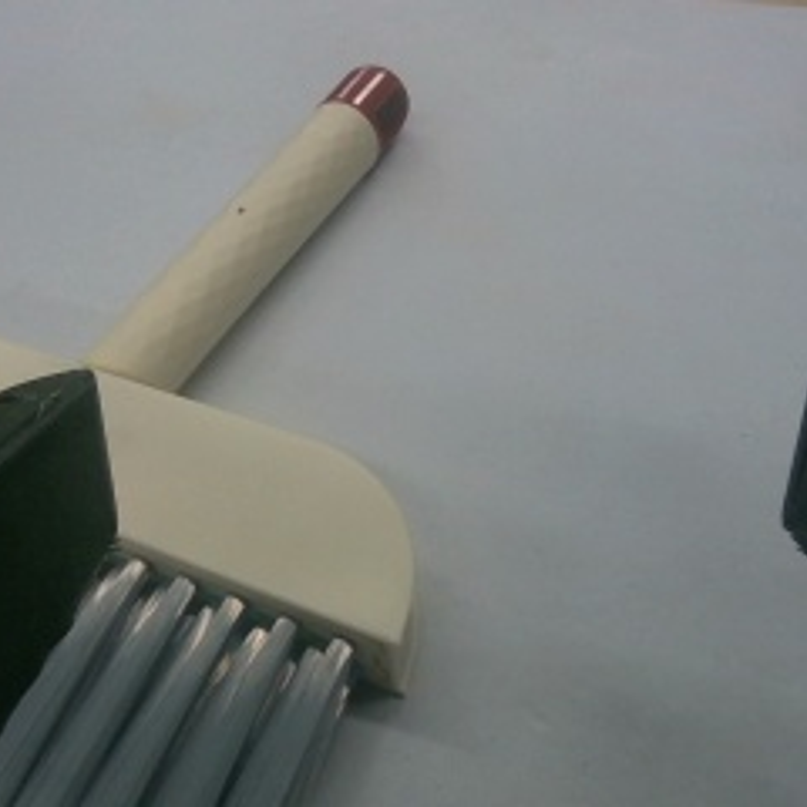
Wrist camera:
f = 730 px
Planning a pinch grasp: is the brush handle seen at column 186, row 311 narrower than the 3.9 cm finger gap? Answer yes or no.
Yes.
